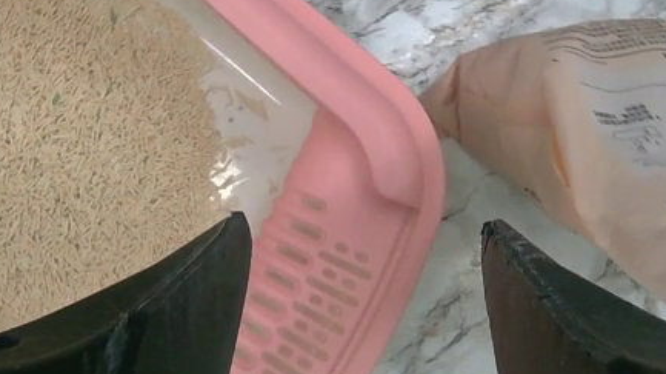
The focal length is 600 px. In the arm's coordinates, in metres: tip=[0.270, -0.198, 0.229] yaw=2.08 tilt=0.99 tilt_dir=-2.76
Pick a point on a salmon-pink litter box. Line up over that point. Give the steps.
Salmon-pink litter box: at (336, 187)
Going straight down, the gripper lands at: (322, 226)
Offset right in the image ~ 0.006 m
Offset up in the image ~ 0.017 m
Image right, in the arm's axes = (cos(yaw), sin(yaw)) = (cos(2.08), sin(2.08)) = (-0.487, 0.873)
Image up, in the arm's axes = (-sin(yaw), cos(yaw)) = (-0.873, -0.487)
Move = offset right * image right + offset up * image up = 0.006 * (-0.487, 0.873) + 0.017 * (-0.873, -0.487) = (-0.018, -0.003) m
Target = tip + move = (0.270, -0.198) + (-0.018, -0.003) = (0.252, -0.201) m
Distance to move = sqrt((-0.018)**2 + (-0.003)**2) = 0.018 m
Lined up to begin with (within 0.02 m)? 0.018 < 0.02, so yes
